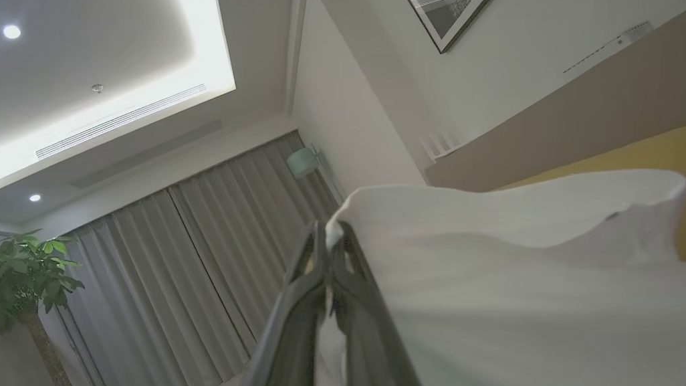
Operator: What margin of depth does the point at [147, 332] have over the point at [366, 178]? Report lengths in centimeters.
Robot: 39
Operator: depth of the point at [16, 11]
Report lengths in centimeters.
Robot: 151
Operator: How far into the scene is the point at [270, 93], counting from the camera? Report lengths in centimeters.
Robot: 318
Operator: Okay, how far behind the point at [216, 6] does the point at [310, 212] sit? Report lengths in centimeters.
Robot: 151
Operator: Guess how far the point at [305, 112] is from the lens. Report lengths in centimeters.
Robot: 316
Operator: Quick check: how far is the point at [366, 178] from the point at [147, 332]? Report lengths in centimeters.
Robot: 252
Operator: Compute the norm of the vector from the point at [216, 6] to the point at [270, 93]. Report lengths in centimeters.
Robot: 124
